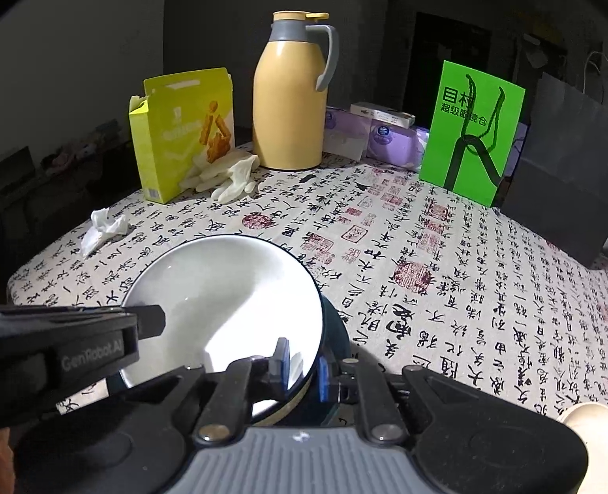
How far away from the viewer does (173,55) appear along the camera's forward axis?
2.14m

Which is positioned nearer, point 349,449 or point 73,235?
point 349,449

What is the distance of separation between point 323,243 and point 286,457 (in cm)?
33.3

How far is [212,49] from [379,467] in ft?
10.88

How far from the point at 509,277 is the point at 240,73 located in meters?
3.17

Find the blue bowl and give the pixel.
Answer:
[336, 331]

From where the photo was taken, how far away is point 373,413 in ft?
0.20

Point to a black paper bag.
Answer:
[566, 161]

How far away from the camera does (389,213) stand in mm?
458

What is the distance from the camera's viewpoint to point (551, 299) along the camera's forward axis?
324mm

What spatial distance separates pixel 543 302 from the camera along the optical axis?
1.039 ft

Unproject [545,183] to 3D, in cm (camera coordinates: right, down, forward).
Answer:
(48.7, -14.5, 43.8)

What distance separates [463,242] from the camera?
1.359ft

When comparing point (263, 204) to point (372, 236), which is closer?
point (372, 236)

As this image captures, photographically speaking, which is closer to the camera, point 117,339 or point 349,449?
point 349,449

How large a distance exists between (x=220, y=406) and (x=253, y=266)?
0.11 metres

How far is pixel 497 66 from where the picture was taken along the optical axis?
7.653 ft

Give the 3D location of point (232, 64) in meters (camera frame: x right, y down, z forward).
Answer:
(-0.737, -1.947, 2.618)

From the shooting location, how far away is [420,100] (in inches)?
141.24
